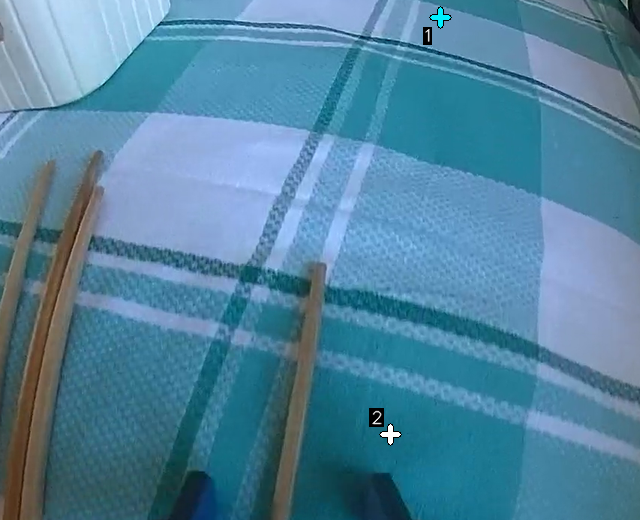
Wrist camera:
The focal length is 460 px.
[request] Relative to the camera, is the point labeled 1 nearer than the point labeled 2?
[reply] No.
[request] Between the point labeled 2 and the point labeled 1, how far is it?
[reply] approx 267 mm
